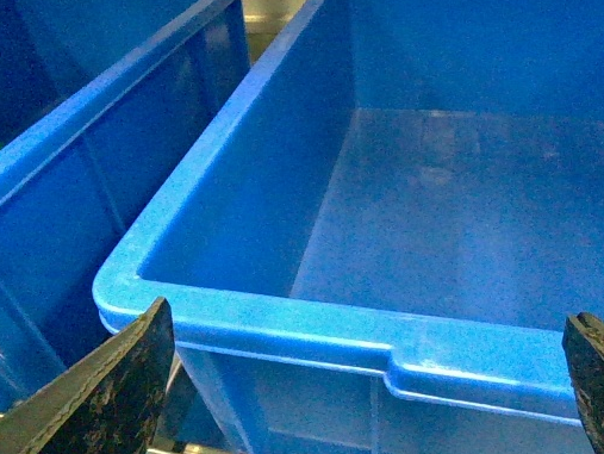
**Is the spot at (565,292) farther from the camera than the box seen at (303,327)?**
Yes

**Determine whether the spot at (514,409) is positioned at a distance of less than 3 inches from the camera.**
No

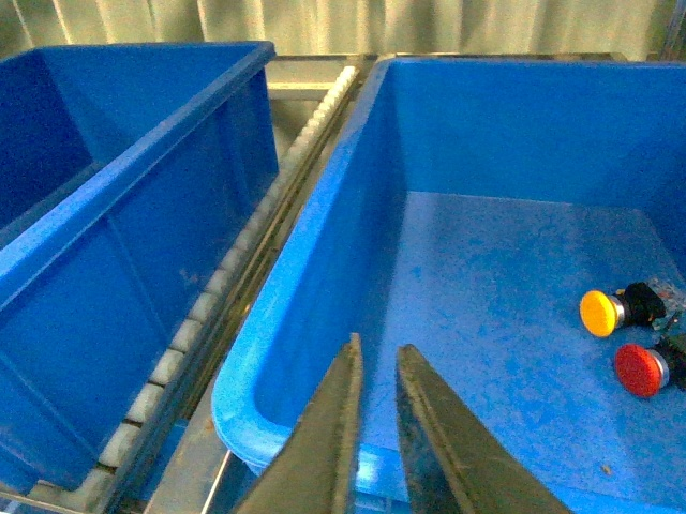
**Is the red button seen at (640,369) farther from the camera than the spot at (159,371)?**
No

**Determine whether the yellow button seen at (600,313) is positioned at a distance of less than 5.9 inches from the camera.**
No

